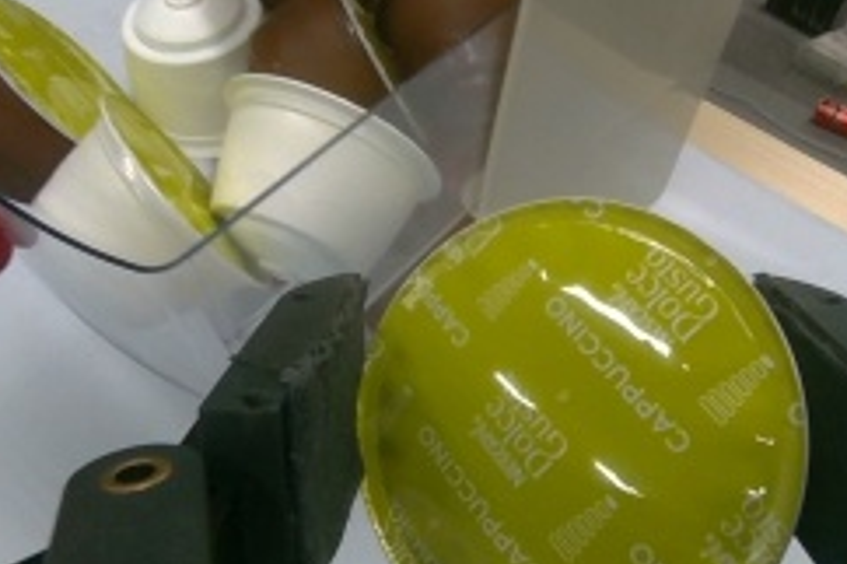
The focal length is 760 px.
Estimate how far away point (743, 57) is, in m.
1.848
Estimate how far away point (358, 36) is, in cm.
17.5
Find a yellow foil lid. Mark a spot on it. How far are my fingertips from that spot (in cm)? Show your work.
Where the fingertips would meet: at (545, 320), depth ≈ 11.2 cm
Yellow foil lid: at (582, 411), depth ≈ 8.0 cm
Ahead = object depth - fingertip depth = 8.0 - 11.2 = -3.2 cm
Right of the fingertips ≈ 0.1 cm
Down from the fingertips ≈ 0.8 cm
Distance = √(ahead² + right² + down²) = √((-3.2)² + 0.1² + 0.8²) = 3.3 cm
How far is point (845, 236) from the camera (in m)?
0.378
